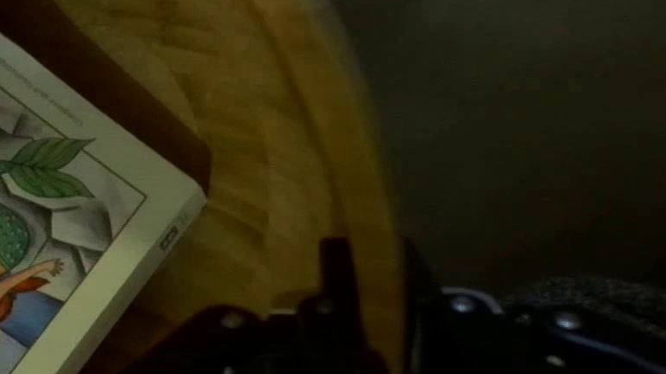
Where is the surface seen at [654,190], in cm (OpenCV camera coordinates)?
(15.9, 0.2, 34.1)

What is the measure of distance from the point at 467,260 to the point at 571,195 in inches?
2.54

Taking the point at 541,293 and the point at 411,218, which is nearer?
the point at 541,293

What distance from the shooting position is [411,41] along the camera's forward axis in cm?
37.9

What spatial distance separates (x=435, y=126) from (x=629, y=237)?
11.4 cm

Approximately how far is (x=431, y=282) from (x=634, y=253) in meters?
0.236

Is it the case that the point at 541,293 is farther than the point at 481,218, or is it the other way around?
the point at 481,218

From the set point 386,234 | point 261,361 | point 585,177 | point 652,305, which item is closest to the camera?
point 261,361

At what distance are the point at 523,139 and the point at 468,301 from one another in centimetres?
23.9

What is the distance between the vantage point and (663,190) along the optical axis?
1.116 feet

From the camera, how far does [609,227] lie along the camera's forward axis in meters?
0.347

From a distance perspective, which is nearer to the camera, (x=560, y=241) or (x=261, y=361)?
(x=261, y=361)

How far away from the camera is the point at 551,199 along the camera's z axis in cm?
35.5

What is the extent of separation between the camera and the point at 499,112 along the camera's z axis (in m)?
0.362

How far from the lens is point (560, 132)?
1.153ft

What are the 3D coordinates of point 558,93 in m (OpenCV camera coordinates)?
(0.116, -0.048, 0.351)

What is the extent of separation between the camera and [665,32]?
334mm

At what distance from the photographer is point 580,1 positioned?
34.6cm

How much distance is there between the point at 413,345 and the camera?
0.463 ft

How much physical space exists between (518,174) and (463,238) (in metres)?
0.047

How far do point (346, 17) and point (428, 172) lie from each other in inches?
4.22

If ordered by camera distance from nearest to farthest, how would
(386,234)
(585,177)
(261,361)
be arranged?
(261,361) < (386,234) < (585,177)

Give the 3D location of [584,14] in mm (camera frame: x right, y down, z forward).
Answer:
(127, -88, 345)
